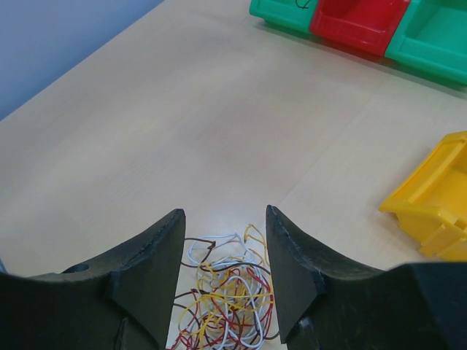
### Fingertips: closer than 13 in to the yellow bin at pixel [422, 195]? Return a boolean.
True

